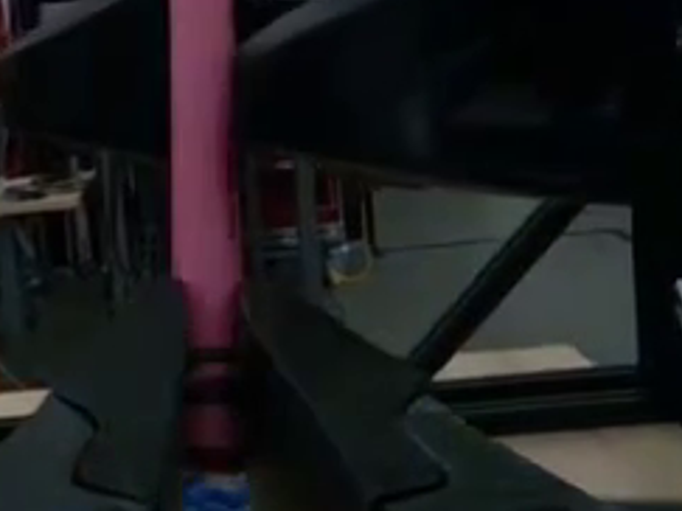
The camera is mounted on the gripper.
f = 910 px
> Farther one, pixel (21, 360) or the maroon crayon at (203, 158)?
Pixel (21, 360)
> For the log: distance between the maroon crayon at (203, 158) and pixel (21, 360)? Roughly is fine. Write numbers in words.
Two hundred eighty-five centimetres
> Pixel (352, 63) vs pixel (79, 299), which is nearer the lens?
Pixel (352, 63)
